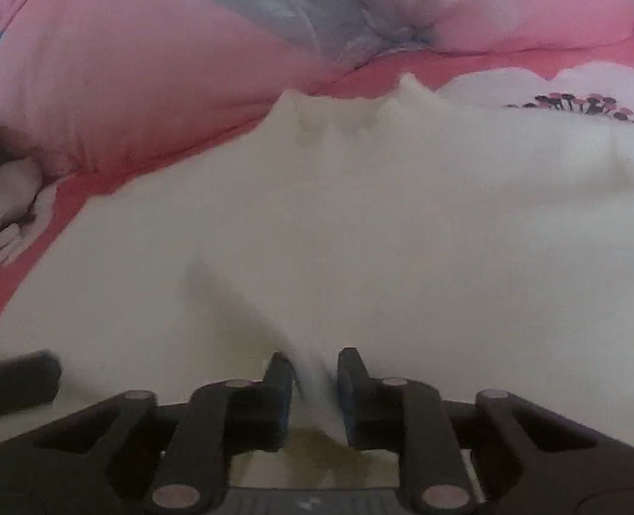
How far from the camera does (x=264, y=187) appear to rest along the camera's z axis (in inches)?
10.41

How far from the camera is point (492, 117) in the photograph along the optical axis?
0.24m

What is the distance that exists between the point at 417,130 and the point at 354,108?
0.283ft

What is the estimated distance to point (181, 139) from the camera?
1.361 ft

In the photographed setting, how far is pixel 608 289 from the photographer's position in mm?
139

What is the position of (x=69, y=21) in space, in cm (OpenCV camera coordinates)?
(-24.1, -23.2, 35.7)

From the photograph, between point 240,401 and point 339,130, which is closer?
point 240,401

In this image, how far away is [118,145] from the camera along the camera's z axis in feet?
1.36

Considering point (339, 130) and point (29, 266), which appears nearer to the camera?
point (339, 130)

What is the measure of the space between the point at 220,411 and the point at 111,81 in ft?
1.28

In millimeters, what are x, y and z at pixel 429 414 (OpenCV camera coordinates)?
(21, 30, 82)

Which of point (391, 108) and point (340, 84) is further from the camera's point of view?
point (340, 84)

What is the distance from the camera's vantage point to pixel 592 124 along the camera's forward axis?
209 millimetres

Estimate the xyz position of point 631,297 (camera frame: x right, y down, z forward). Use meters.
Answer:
(0.110, 0.014, 0.133)

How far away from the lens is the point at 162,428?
0.265 feet

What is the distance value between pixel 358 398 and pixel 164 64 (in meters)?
0.37

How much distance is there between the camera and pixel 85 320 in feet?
0.73

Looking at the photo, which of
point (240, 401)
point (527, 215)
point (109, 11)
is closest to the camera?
point (240, 401)

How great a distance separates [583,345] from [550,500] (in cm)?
9.3

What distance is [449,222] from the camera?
19.0cm

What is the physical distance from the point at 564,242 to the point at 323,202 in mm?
117

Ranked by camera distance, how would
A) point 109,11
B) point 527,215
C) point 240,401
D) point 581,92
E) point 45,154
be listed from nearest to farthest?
point 240,401, point 527,215, point 581,92, point 109,11, point 45,154
